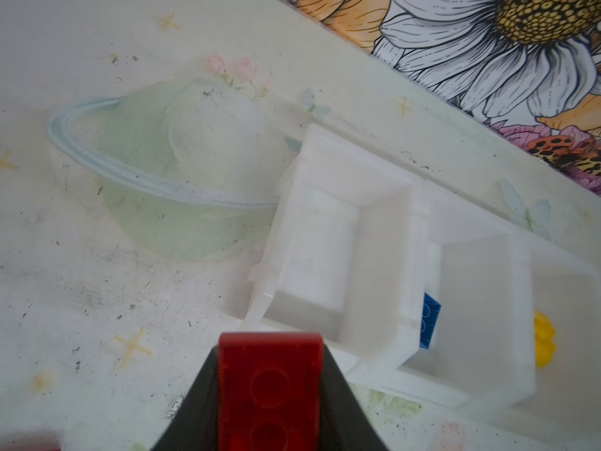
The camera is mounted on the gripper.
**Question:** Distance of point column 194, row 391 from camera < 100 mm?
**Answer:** Yep

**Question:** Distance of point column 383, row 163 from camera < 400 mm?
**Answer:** Yep

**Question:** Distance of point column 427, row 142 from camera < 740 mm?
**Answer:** Yep

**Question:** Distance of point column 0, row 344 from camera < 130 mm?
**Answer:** Nope

